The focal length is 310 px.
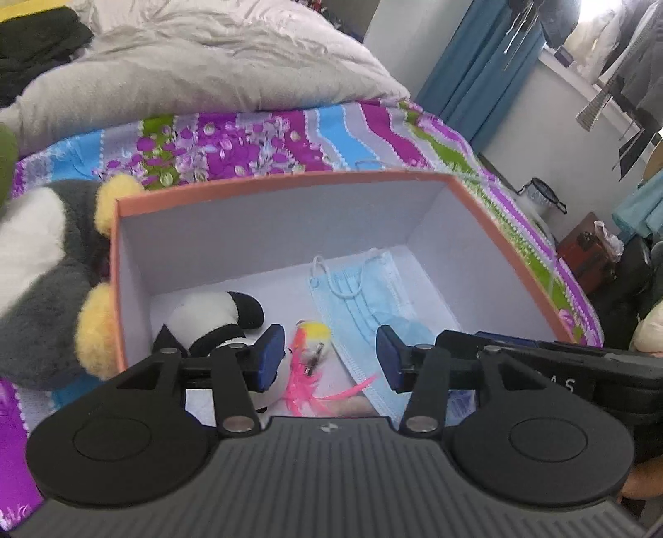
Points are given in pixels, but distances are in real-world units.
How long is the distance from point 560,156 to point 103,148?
2.20m

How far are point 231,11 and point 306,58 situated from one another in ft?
1.19

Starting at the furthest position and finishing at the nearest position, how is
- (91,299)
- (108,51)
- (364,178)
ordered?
1. (108,51)
2. (364,178)
3. (91,299)

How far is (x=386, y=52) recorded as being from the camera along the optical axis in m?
1.53

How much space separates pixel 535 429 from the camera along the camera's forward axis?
0.05 m

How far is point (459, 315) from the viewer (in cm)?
32.6

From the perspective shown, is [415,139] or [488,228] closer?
[488,228]

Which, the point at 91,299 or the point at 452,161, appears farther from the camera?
the point at 452,161

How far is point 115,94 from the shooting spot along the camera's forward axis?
11.31 inches

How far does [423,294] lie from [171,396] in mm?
313

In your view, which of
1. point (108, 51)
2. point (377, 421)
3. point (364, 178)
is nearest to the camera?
point (377, 421)

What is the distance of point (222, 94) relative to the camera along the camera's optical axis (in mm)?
382

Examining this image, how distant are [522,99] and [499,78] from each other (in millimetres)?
224

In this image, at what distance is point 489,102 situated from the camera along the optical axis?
65.30 inches

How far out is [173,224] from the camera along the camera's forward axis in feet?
0.64

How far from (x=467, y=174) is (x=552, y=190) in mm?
1589

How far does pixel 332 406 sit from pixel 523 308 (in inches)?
7.66

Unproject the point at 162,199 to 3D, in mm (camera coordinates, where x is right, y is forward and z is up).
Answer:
(-108, 177, 39)

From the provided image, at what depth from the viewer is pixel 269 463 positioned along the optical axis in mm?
48

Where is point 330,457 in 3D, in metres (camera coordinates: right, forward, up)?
(0.000, 0.050, -0.038)

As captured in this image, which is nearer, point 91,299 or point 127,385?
point 127,385

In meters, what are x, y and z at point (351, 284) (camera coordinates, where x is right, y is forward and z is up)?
(0.021, 0.321, -0.025)

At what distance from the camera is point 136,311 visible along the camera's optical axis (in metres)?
0.17
